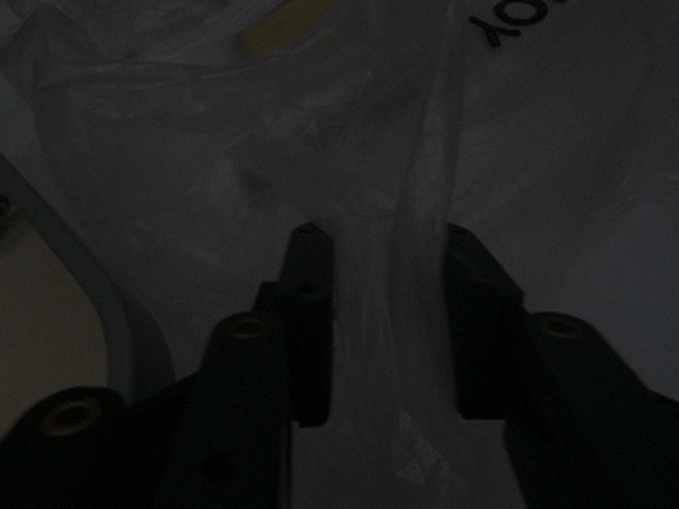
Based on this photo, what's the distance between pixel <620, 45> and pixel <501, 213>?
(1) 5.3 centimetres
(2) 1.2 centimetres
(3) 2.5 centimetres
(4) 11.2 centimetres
(4)
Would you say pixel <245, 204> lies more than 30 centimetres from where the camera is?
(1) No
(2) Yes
(1)
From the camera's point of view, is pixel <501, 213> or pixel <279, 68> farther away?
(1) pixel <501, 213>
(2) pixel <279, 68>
(2)
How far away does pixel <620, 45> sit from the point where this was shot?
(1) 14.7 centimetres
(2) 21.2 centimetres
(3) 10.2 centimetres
(2)
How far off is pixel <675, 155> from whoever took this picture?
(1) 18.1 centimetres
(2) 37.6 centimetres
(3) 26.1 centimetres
(1)
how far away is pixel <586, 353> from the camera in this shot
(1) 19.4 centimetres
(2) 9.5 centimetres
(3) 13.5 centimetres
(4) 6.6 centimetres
(4)
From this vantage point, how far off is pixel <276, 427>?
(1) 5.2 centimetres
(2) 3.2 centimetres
(1)
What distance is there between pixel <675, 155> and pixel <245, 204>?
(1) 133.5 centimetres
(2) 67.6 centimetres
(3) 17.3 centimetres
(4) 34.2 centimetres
(3)
